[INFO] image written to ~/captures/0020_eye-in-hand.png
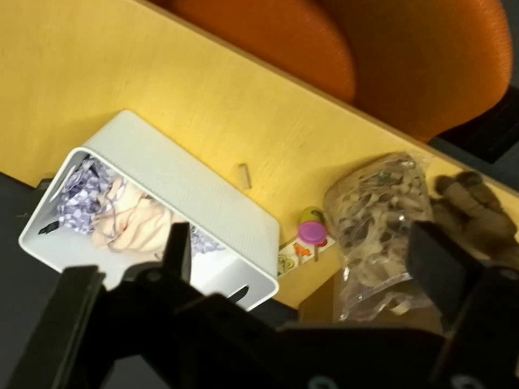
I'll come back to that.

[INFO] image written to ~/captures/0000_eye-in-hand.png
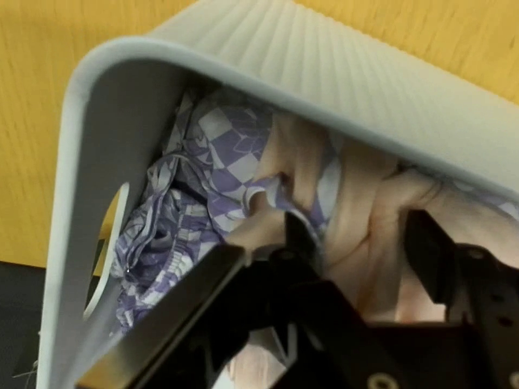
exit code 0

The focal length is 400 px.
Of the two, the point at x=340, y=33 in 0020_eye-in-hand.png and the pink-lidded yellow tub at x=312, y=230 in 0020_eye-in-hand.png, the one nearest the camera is the pink-lidded yellow tub at x=312, y=230 in 0020_eye-in-hand.png.
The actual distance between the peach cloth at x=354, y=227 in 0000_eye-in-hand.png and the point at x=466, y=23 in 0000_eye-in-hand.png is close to 0.16 metres.
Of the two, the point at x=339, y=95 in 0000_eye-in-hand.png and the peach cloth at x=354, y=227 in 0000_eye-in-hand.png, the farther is the peach cloth at x=354, y=227 in 0000_eye-in-hand.png.
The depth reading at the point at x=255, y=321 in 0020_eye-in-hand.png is 0.09 metres.
